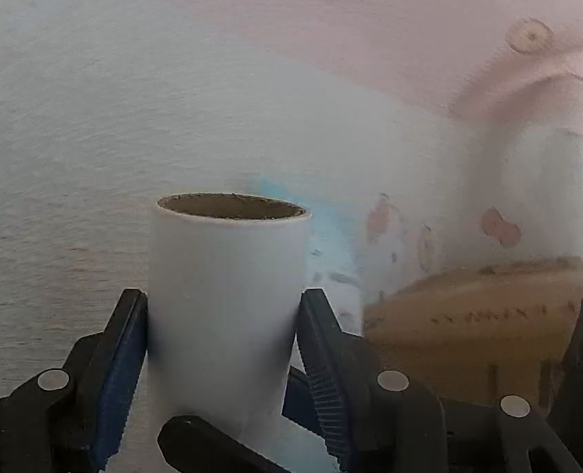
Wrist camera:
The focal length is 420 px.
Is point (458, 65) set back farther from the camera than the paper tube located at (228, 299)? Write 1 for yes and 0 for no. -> 1
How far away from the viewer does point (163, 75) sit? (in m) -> 0.191 meters
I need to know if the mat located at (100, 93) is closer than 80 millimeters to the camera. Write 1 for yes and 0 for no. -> 0
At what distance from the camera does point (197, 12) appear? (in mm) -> 210 millimeters
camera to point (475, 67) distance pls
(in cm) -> 47.0 centimeters
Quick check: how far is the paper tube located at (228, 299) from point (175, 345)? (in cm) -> 2.1 centimeters
